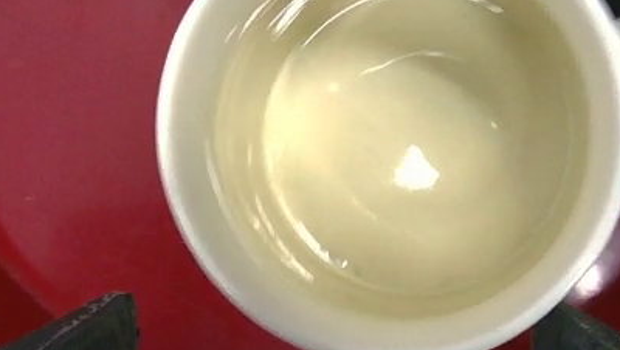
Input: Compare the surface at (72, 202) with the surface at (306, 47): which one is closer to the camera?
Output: the surface at (306, 47)
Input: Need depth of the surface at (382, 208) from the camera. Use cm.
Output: 15.4 centimeters
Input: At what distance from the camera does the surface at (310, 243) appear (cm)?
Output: 15.3 centimeters
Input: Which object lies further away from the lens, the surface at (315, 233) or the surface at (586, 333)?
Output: the surface at (315, 233)
